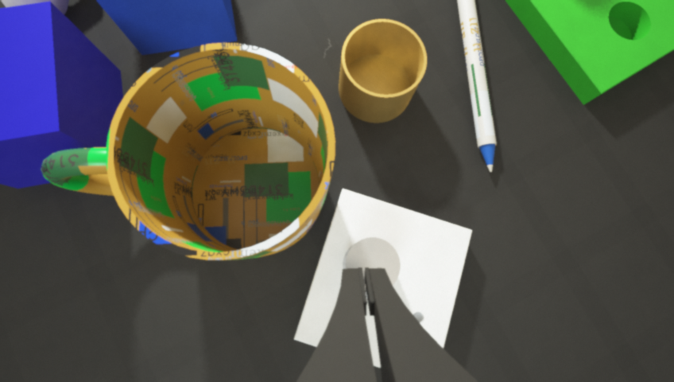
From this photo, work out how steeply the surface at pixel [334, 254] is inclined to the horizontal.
roughly 0°
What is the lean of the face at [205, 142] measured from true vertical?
roughly 4°
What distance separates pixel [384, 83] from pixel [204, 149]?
roughly 10 cm
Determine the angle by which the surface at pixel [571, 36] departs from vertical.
roughly 90°
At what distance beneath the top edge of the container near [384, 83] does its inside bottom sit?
roughly 3 cm
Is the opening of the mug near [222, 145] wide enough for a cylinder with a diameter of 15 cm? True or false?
false
